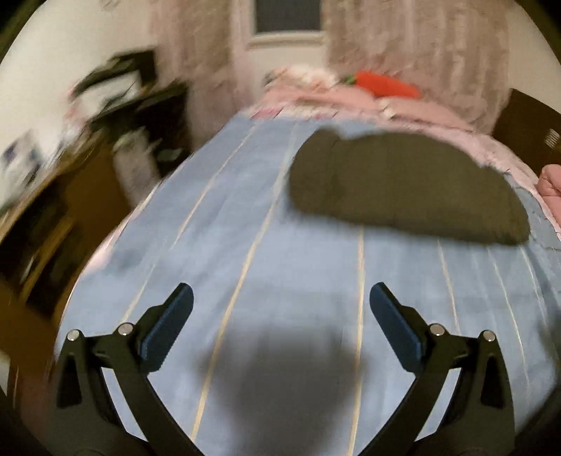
[INFO] the dark olive padded jacket near (403,186) depth estimate: 0.296 m
[INFO] the orange carrot plush near (386,84) depth estimate: 1.087 m
[INFO] the blue striped bedspread near (281,274) depth estimate: 0.276 m
[INFO] pixel (188,156) depth estimate: 1.678 m
[INFO] pixel (182,100) depth estimate: 1.397 m
